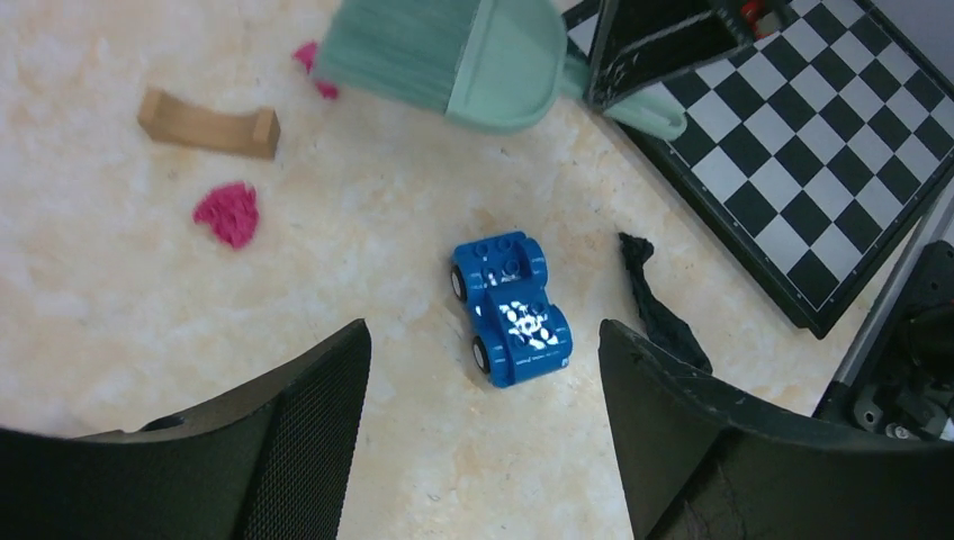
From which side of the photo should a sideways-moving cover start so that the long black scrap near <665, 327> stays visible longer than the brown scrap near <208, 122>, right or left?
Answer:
left
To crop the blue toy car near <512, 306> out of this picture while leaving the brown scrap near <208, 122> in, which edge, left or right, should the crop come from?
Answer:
right
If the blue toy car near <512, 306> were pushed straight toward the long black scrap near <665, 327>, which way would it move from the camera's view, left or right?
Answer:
right
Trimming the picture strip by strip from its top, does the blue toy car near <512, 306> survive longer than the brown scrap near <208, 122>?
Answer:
yes
